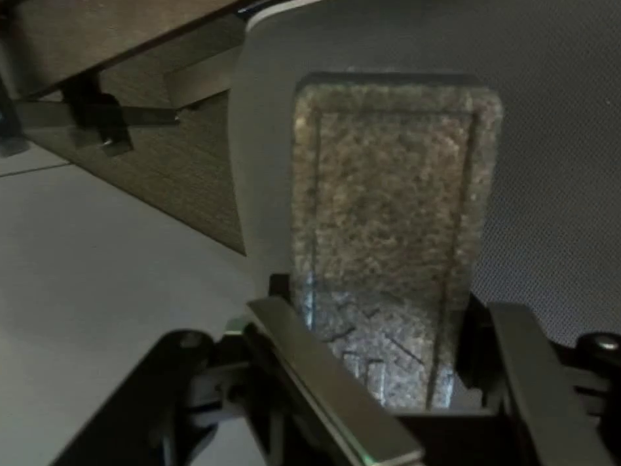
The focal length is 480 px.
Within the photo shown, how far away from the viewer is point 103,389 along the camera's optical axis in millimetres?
559

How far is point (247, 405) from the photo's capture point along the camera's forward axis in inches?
4.52

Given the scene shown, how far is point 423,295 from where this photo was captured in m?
0.138

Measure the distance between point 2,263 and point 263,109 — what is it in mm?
584

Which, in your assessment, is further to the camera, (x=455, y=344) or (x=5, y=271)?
(x=5, y=271)

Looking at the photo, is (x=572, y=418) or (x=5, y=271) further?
(x=5, y=271)

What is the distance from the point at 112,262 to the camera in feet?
2.582

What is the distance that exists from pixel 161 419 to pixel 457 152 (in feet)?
0.301

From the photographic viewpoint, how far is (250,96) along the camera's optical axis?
0.801 feet

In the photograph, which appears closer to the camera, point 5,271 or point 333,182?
point 333,182

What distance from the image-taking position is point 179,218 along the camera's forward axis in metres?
1.071

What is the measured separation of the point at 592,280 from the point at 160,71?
93.3 cm

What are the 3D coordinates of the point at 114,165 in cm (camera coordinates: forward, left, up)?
(105.8, 44.3, 15.3)

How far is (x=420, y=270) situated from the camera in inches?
5.34

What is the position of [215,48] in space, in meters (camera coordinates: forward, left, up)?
(0.953, 0.191, 0.369)

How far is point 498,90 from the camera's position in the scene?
0.220m

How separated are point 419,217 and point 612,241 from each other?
0.493 feet

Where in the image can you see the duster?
[392,201]
